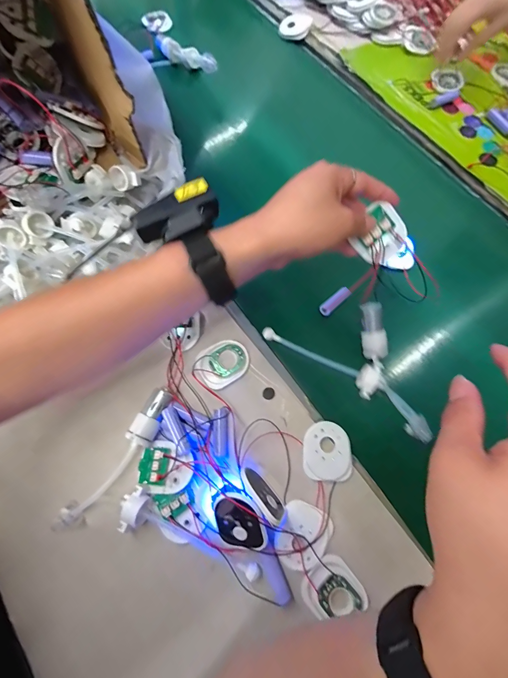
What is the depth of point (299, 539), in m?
0.292
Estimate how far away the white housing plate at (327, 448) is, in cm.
32.3
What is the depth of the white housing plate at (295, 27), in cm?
57.9
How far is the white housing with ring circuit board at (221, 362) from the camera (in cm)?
35.5
